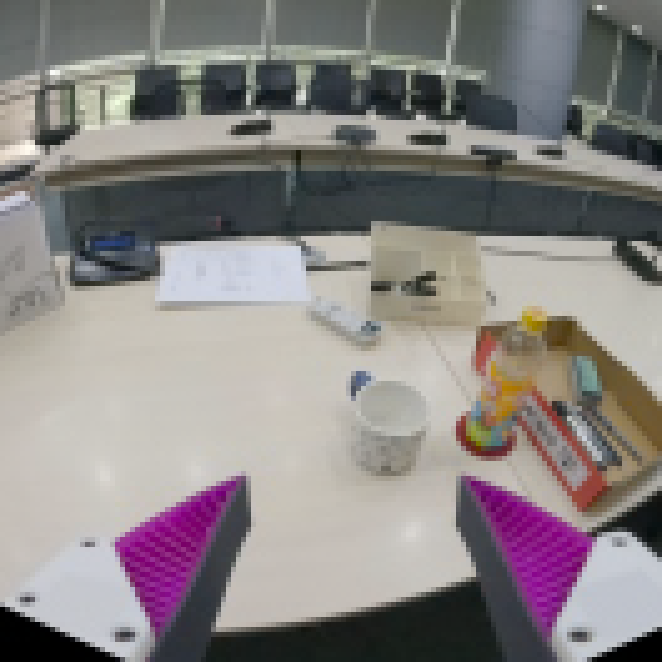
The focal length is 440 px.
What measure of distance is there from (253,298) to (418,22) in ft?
19.609

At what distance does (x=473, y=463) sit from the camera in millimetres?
547

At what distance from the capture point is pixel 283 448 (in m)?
0.555

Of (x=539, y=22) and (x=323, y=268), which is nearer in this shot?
(x=323, y=268)

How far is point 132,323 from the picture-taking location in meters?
0.738

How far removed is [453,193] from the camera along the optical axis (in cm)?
233.3

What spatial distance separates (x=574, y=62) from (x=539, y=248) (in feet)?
13.235

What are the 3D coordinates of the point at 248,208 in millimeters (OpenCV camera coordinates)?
(-431, -629, 2173)

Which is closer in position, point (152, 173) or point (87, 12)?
point (152, 173)

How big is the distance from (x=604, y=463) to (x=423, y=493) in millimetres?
284

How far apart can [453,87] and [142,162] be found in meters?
5.445

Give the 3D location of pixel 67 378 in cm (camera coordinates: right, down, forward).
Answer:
(-42.7, 7.9, 61.2)

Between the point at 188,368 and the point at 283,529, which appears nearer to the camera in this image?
the point at 283,529

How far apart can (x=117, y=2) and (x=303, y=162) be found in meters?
3.983

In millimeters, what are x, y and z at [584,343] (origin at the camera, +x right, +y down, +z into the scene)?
(467, 26, 717)

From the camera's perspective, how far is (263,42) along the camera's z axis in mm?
4417

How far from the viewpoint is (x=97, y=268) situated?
33.09 inches

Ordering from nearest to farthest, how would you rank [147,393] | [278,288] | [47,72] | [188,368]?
[147,393] < [188,368] < [278,288] < [47,72]

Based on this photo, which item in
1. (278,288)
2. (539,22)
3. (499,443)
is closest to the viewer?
(499,443)

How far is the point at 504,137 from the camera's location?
269.8 cm

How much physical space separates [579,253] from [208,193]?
1.682 metres

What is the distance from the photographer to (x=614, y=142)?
315.1 centimetres

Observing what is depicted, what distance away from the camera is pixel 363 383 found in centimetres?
57.5
